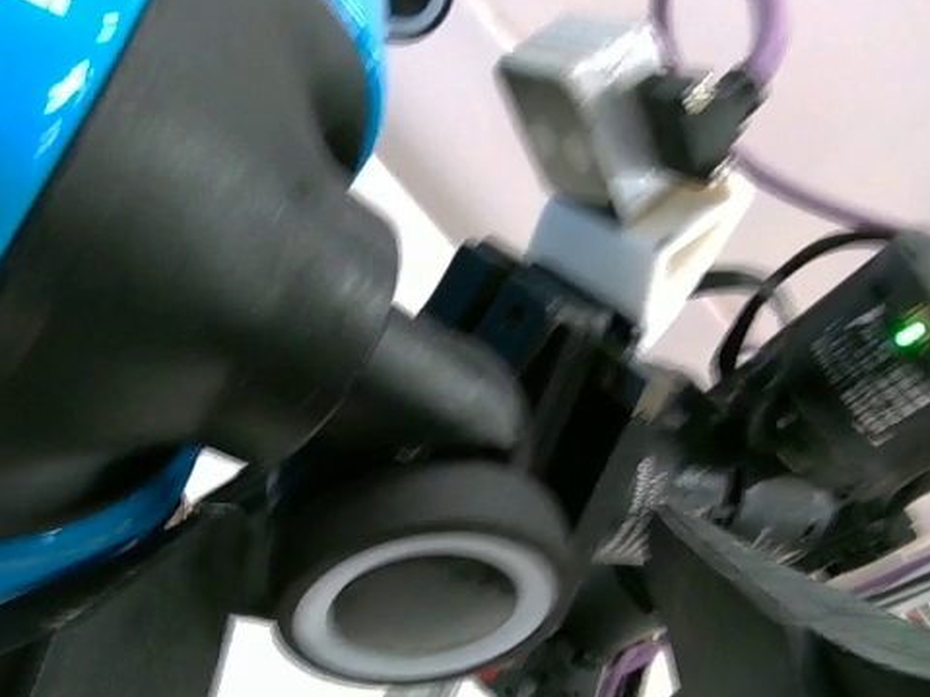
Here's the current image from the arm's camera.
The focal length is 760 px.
- the black twin-disc caster wheel at column 424, row 571 width: 5.4 cm
- the black twin-disc caster wheel at column 424, row 571 depth: 13.8 cm
